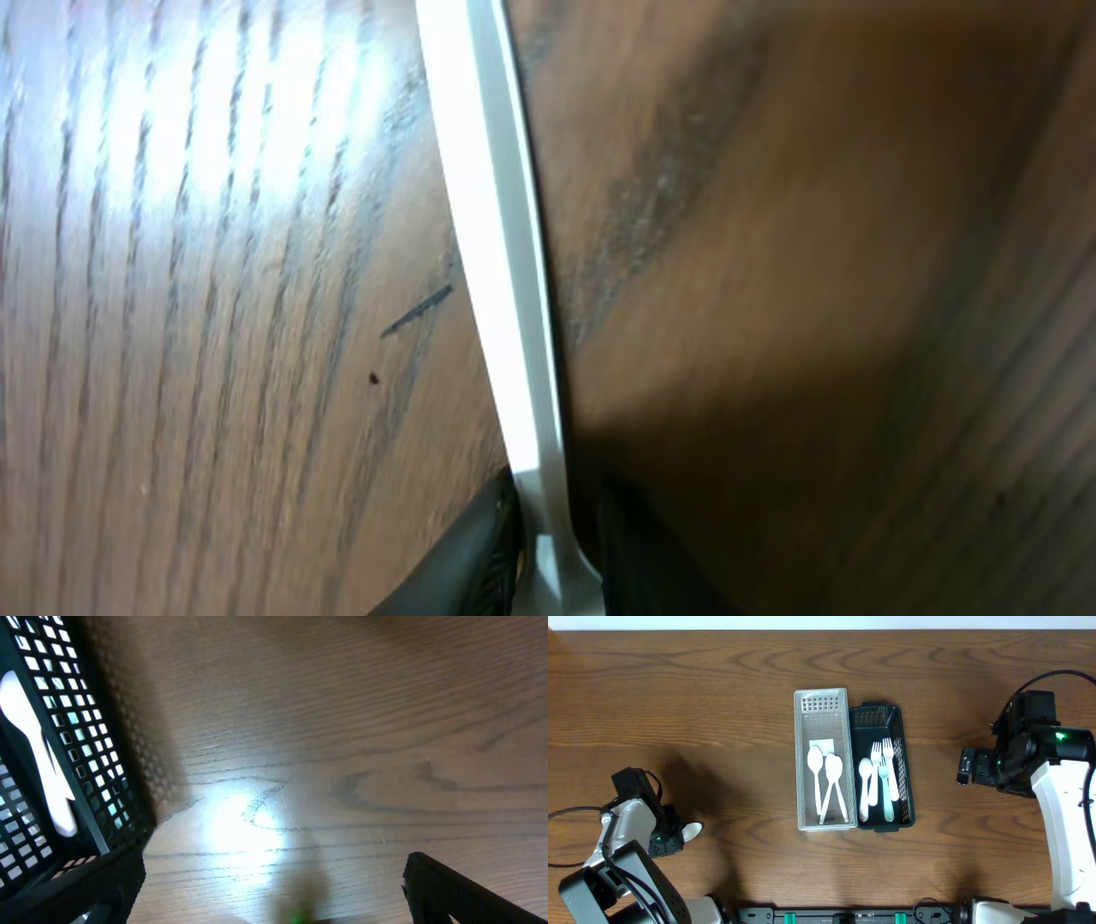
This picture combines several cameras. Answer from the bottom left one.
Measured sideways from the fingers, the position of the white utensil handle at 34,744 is 22 cm to the left.
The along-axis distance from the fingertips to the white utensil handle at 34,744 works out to 16 cm.
